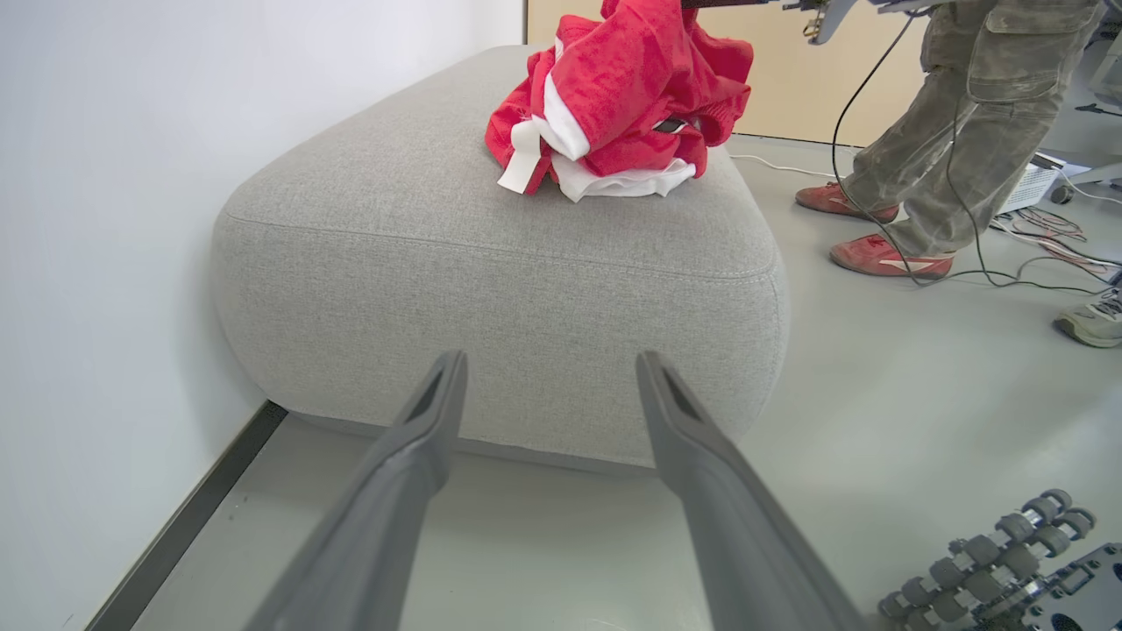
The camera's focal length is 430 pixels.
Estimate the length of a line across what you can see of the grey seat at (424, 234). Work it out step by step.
True size: about 48.7 cm
Edges: (229, 198), (787, 301)
Apparent size = sqrt((787 - 229)^2 + (301 - 198)^2) = 567 px
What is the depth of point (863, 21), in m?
1.359
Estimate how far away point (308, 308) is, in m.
0.362
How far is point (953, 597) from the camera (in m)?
0.317
